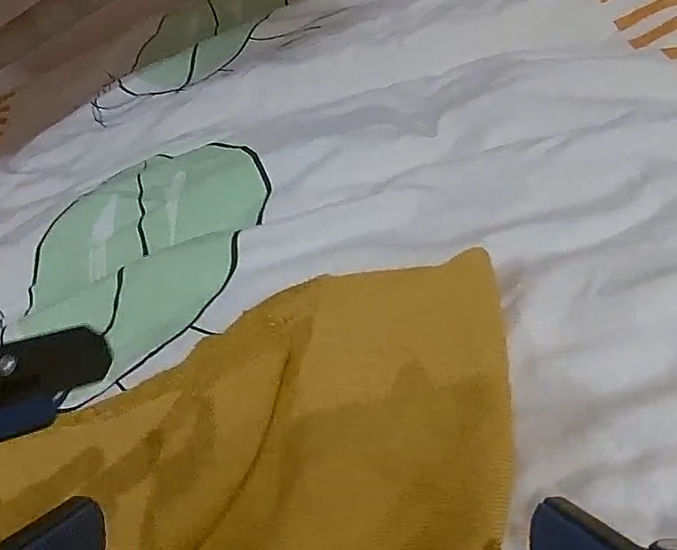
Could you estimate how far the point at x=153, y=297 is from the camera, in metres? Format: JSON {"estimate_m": 0.387}
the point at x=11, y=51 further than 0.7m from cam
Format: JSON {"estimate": true}
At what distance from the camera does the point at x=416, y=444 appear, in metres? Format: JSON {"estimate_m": 0.218}
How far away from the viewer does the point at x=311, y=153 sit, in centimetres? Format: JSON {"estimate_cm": 41.0}
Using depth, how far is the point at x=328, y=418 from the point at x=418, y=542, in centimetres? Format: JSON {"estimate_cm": 6.7}
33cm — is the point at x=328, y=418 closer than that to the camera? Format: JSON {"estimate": true}
